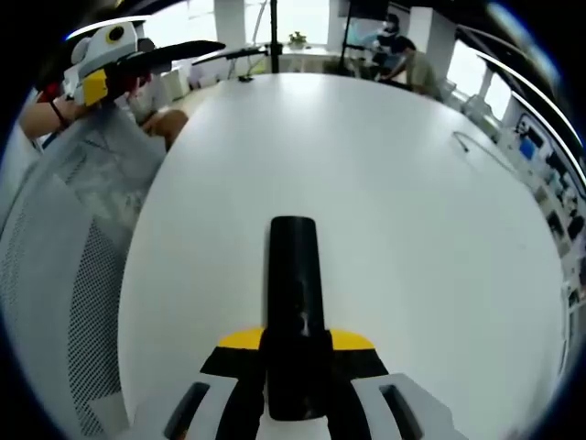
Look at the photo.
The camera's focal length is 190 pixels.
Camera distance of the white table at (x=393, y=229) in mm? Just the number.
Answer: 167
Camera distance of the black remote at (x=294, y=302) in mm? Just the number.
Answer: 108
Camera distance of the surface at (x=226, y=109) in mm? Just the number.
Answer: 310
Camera distance of the surface at (x=219, y=146) in mm? Just the number.
Answer: 234
Camera distance of the surface at (x=350, y=239) in mm? Just the number.
Answer: 161
